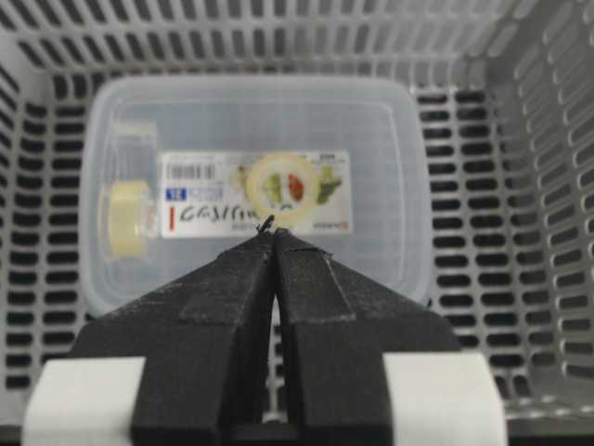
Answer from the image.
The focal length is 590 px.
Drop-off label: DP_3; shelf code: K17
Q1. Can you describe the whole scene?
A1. A black gripper with white parts reaches over a grey slotted basket. In the basket is a clear plastic container with a colourful printed label, along with yellowish rolls that look like tape. The view is slightly blurry and looks down into the basket.

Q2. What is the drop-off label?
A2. The drop-off label is DP_3.

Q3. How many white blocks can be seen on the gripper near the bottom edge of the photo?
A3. Two white blocks

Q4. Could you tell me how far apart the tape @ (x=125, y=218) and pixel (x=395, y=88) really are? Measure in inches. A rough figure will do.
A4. 7

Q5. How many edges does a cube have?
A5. Twelve edges

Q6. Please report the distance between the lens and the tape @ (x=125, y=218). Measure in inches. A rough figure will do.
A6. 12

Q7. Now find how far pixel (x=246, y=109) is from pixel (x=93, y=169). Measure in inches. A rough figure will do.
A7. 4

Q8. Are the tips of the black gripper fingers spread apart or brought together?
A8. The tips of the fingers are brought together.

